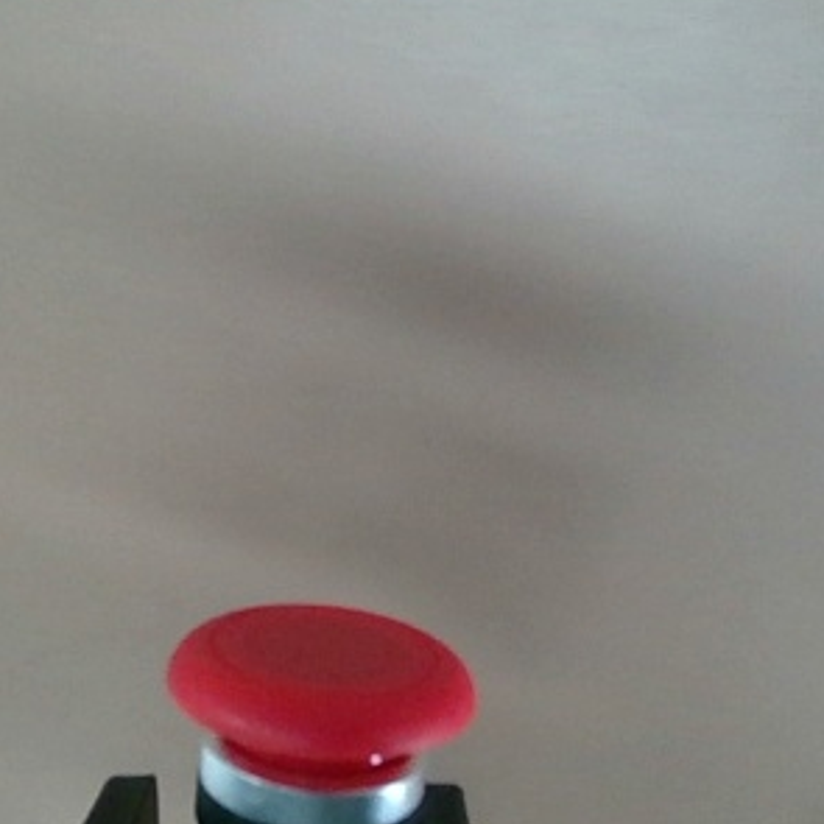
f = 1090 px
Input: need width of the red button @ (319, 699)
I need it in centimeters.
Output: 3.9
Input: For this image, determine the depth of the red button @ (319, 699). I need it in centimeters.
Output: 13.2
